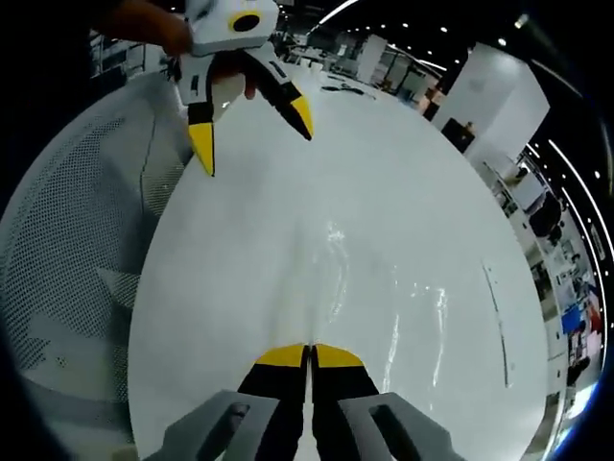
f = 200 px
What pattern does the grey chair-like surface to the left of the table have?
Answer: A fine mesh of small dots
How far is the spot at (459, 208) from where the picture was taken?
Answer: 40.5cm
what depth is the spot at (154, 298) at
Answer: 14.7cm
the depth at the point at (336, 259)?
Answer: 22.5cm
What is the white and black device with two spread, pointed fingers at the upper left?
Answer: A hand-held gripper
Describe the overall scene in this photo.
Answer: A wide fisheye view looks across a long white table in a large, open office or lab with strip lights on a dark ceiling. A gripper with yellow tips is closed at the bottom edge, and a hand holds a similar gripper at the upper left. Workstations and equipment fill the background.
